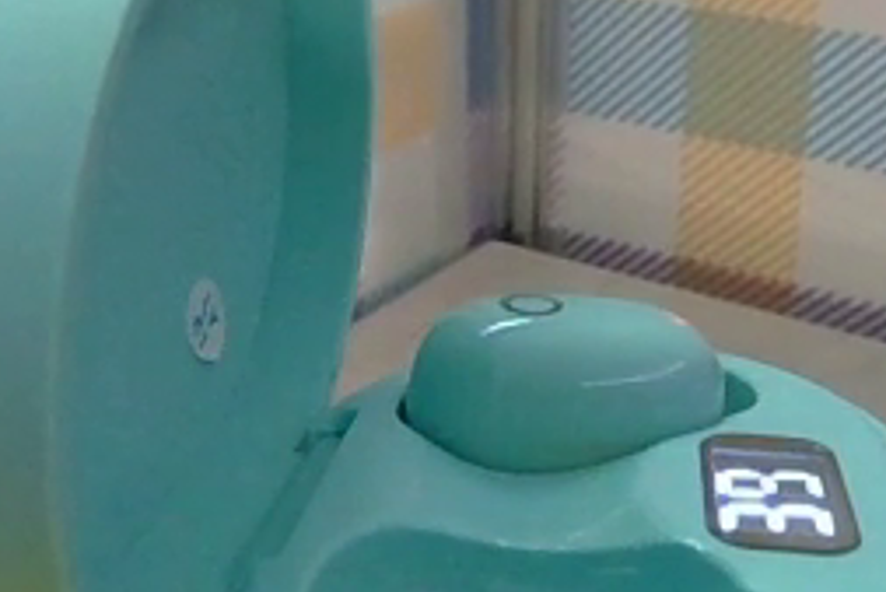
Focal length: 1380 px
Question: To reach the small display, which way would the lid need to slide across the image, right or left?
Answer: Right

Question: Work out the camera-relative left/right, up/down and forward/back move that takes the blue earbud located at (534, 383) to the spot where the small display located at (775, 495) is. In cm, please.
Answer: Right: 1.4cm, down: 0.5cm, back: 0.6cm

